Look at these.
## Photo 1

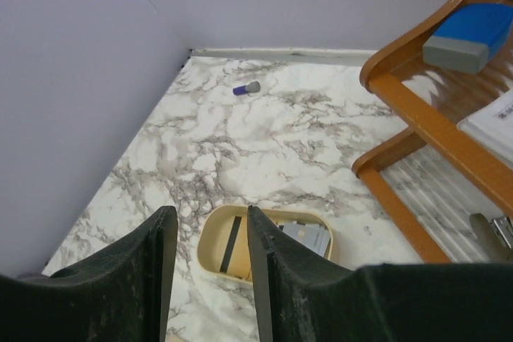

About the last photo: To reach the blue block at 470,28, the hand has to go right.
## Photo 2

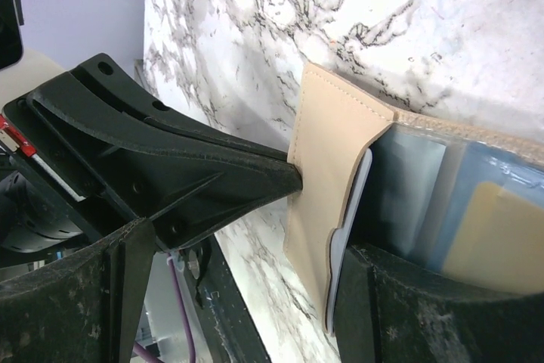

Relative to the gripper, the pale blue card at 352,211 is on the right.
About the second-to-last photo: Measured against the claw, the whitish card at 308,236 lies right.
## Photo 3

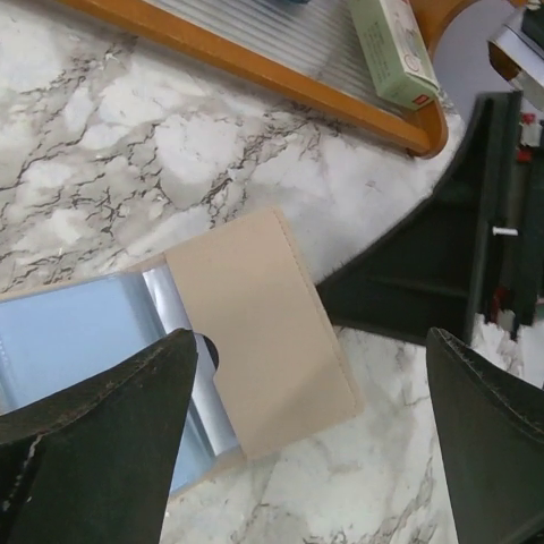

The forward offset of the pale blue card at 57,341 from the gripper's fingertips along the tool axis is 25 mm.
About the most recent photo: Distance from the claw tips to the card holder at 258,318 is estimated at 70 mm.
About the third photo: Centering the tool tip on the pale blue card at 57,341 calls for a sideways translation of 103 mm left.
